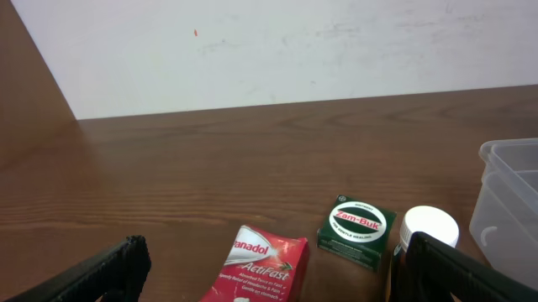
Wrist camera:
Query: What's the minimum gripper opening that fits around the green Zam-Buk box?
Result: That'd be about 6.0 centimeters.
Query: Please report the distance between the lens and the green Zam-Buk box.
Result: Its depth is about 26.7 centimeters.
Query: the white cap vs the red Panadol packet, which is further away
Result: The red Panadol packet is further.
